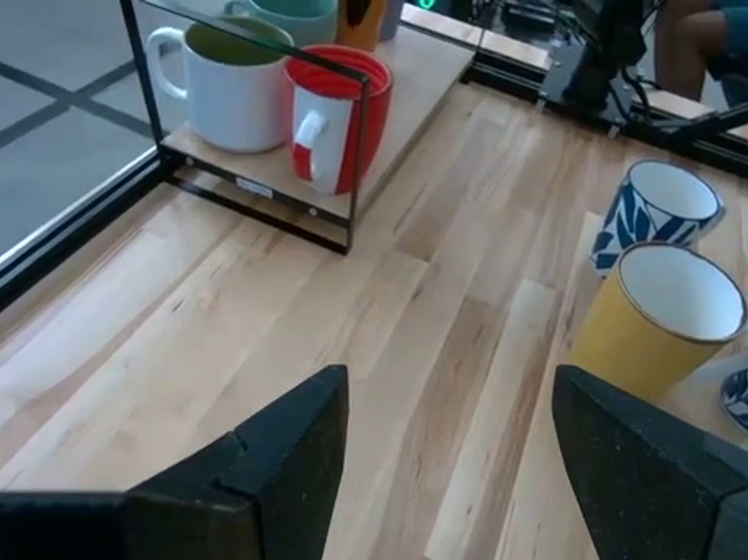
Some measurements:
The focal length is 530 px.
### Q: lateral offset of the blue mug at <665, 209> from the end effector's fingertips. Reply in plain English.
Seen from the wrist camera, the blue mug at <665, 209> is offset from the fingertips by 21.9 centimetres right.

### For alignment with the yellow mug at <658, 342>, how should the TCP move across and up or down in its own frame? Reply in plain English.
The in-plane displacement from the gripper axis to the yellow mug at <658, 342> amounts to 15.6 centimetres right and 9.3 centimetres down.

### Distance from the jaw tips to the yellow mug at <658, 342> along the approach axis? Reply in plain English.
Ignoring sideways offset, the yellow mug at <658, 342> is ahead of the fingertips along the gripper's pointing direction by 22.7 centimetres.

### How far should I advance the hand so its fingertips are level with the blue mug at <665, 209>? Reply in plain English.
Along where the gripper points, the separation between its tips and the blue mug at <665, 209> is 37.9 centimetres.

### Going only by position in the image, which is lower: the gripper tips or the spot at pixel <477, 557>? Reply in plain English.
In the image, the spot at pixel <477, 557> appears lower than the gripper tips.

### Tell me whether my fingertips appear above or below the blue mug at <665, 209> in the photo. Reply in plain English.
In the photo, the fingertips are below the blue mug at <665, 209>.

